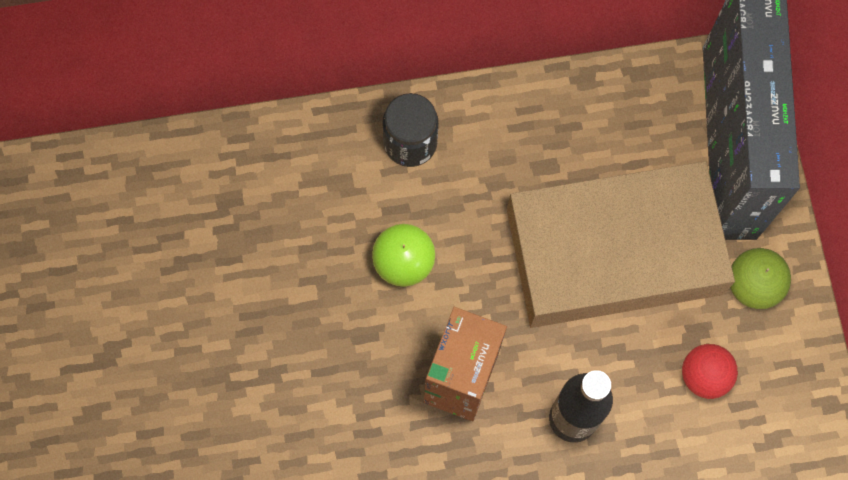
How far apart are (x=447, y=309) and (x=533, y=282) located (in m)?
0.125

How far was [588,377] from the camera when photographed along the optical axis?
1.637m

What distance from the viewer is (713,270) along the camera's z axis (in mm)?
1836

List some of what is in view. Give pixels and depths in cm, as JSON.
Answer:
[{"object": "ball", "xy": [709, 371], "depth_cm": 180.9}]

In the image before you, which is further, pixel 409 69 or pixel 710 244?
pixel 409 69

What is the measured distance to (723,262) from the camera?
6.034 ft

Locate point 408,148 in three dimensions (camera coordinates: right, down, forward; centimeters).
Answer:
(-1.9, -11.2, 186.8)

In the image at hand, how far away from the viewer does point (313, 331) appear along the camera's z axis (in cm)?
188.2

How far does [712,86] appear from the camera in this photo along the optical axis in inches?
75.78

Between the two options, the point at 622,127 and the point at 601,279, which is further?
the point at 622,127

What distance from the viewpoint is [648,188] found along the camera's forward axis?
1.863 metres

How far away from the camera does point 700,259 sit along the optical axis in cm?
184.0

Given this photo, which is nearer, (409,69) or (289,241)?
(289,241)

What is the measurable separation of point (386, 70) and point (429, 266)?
1186 mm

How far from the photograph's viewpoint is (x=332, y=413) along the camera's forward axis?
185.5 cm

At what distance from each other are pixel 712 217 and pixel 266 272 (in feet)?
1.819

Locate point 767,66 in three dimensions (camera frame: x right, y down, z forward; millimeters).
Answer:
(395, -199, 1751)

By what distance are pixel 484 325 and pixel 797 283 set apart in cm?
44.3
